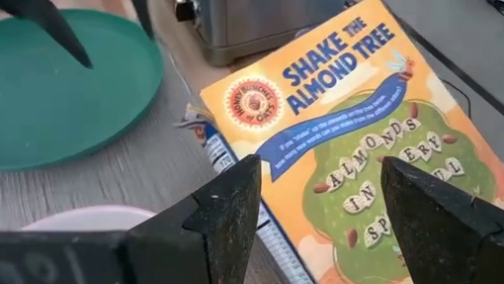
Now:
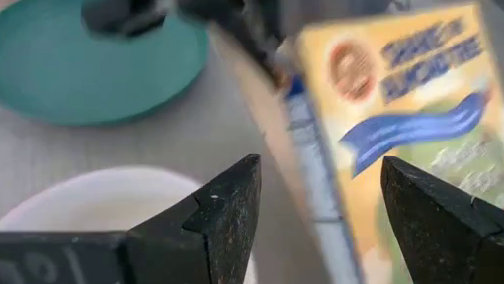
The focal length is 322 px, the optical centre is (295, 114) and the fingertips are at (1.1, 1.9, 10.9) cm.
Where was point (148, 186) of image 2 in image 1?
[113, 221]
